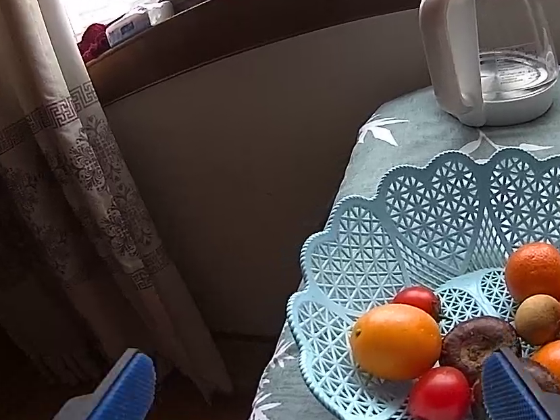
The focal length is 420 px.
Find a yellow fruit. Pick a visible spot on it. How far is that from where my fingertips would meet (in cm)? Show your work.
Where the fingertips would meet: pixel (313, 345), depth ≈ 13.1 cm
Yellow fruit: pixel (395, 342), depth ≈ 18.1 cm
Forward = object depth - fingertip depth = 18.1 - 13.1 = 5.0 cm
Right of the fingertips ≈ 3.7 cm
Down from the fingertips ≈ 1.2 cm
Straight-line distance = √(forward² + right² + down²) = √(5.0² + 3.7² + 1.2²) = 6.3 cm
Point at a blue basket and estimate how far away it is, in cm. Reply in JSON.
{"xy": [444, 223], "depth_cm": 26.3}
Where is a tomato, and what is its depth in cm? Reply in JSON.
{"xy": [440, 397], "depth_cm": 16.1}
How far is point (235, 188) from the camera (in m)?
0.862
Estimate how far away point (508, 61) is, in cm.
38.1
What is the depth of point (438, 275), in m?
0.254
